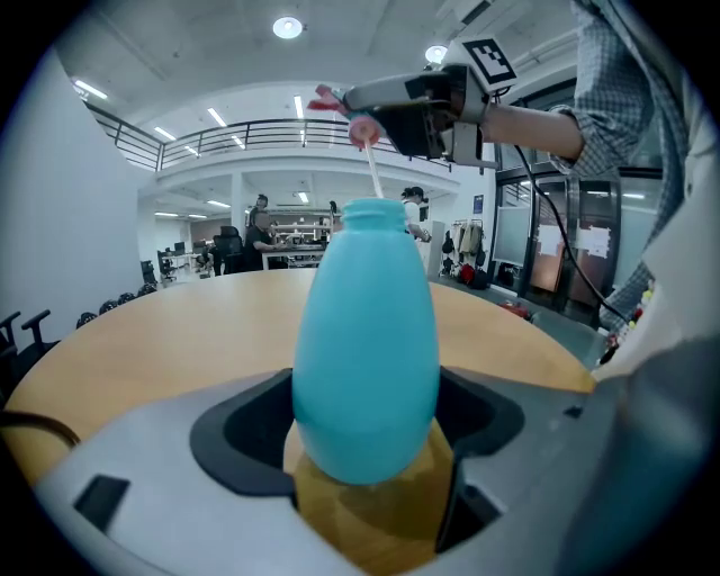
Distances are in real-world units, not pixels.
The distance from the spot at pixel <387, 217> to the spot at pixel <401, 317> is 51 mm.
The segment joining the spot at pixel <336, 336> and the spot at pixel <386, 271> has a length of 37 mm.
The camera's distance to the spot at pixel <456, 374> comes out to 77 mm.
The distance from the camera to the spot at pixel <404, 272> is 78 mm.
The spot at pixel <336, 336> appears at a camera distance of 73 mm.
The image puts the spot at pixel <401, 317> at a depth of 74 mm.
